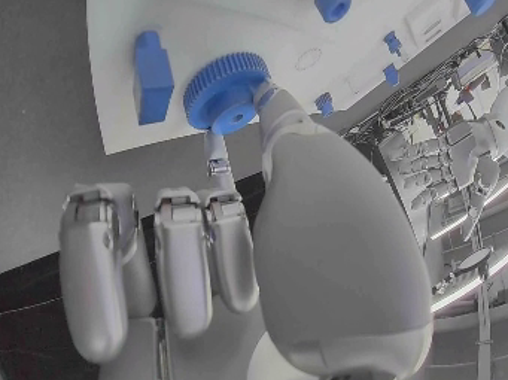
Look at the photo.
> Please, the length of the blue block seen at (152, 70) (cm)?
3.2
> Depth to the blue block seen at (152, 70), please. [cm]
6.6
